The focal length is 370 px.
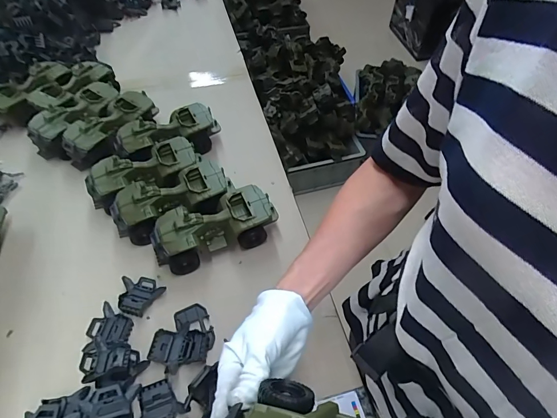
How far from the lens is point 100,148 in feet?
2.175

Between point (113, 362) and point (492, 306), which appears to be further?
point (113, 362)

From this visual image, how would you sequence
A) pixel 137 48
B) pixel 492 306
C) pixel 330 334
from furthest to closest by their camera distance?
1. pixel 137 48
2. pixel 330 334
3. pixel 492 306

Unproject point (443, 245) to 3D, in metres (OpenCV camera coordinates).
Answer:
(0.106, 0.023, 0.237)

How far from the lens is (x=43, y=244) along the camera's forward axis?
0.622 meters

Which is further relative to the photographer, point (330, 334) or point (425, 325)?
point (330, 334)

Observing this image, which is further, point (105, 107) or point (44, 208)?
point (105, 107)

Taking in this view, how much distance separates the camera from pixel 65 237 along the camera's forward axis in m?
0.634

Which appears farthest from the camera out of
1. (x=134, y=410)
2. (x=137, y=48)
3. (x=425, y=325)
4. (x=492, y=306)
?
(x=137, y=48)

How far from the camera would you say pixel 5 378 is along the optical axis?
1.596 feet

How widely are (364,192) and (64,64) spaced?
2.428ft

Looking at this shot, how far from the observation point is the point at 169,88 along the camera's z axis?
2.776 feet

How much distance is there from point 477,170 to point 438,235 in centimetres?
5.4

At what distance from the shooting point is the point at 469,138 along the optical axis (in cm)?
22.7

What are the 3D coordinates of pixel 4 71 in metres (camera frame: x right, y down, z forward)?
(-0.612, -0.307, 0.826)

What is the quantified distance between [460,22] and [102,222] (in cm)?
59.8

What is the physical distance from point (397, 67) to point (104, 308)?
1482mm

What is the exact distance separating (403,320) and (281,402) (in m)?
0.114

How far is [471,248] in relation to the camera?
0.210 metres

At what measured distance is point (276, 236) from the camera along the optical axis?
0.618m

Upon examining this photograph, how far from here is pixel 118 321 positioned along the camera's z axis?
1.689 feet

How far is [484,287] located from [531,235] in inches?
1.68

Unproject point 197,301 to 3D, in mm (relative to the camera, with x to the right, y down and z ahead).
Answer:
(-120, 136, 546)
